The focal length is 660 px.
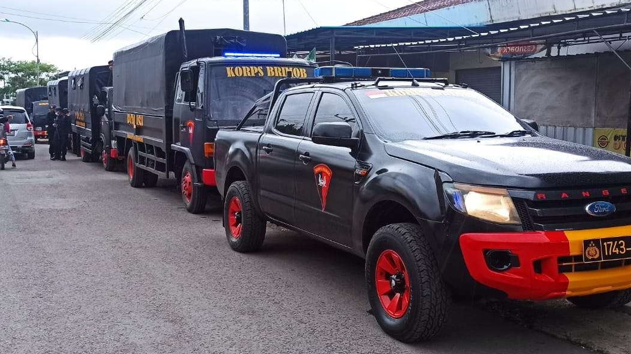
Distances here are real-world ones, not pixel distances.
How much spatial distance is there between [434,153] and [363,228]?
2.86 feet

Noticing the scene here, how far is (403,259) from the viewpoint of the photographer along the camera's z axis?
4.44 meters

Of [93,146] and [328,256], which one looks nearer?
[328,256]

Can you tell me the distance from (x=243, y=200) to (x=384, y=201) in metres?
2.58

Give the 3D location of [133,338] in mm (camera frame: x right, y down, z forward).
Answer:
(-1277, 1134, 4651)

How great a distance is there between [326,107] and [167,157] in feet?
18.6

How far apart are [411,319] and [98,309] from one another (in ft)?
8.31

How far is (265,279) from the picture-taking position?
6.26 meters

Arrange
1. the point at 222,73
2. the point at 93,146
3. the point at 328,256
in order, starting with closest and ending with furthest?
the point at 328,256 < the point at 222,73 < the point at 93,146

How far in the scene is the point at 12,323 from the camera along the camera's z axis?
4.94 metres

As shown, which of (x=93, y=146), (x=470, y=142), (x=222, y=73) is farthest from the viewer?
(x=93, y=146)

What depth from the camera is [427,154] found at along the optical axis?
451 cm

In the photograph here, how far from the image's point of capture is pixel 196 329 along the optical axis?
485cm

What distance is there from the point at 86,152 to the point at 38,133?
474 inches

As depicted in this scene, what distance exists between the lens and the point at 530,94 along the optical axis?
15561 millimetres

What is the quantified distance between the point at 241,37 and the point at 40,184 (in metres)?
5.67

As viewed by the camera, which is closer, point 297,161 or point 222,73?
point 297,161

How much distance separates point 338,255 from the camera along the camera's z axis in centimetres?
742

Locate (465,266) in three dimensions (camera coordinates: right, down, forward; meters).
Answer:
(0.93, 0.55, 4.09)

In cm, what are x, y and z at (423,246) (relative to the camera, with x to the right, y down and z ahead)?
(71, 46, 436)

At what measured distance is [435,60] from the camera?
18.9 metres

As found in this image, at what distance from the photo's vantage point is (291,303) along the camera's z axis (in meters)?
5.52

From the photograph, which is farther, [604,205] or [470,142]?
[470,142]
